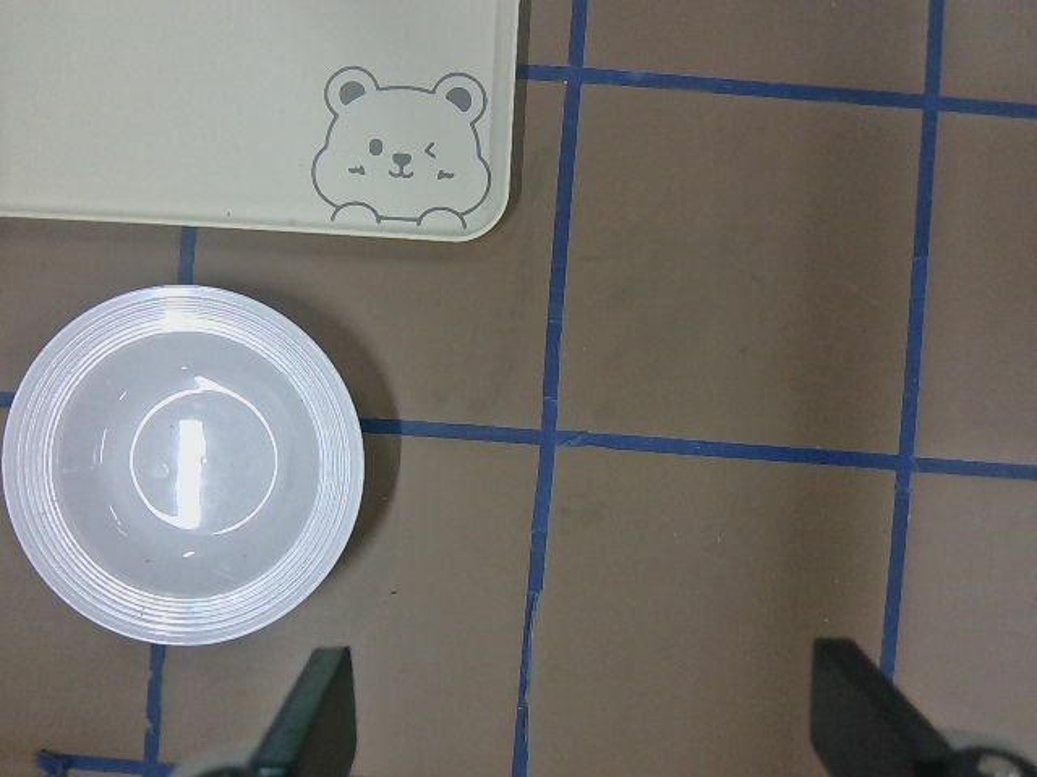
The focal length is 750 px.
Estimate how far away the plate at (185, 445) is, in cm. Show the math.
Real size ≈ 22.0 cm
Opposite edges: (183, 287), (183, 643)
Apparent size = 643 - 287 = 356 px
Distance from the camera = focal length × real size / apparent size = 750 × 22.0 / 356 = 46.3 cm
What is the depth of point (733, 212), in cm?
49.5
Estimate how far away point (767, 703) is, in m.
0.502
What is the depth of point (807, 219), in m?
0.496
